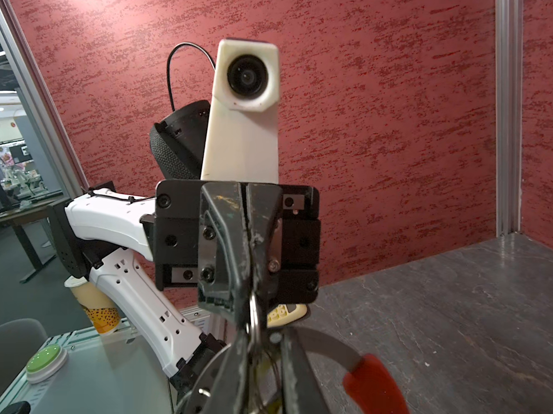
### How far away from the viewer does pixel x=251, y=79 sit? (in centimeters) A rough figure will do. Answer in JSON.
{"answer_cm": 15}

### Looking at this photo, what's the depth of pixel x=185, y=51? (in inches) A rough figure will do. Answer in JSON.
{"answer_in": 23}

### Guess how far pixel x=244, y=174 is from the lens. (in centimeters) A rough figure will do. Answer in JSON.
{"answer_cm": 17}

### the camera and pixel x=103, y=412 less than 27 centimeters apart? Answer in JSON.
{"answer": false}

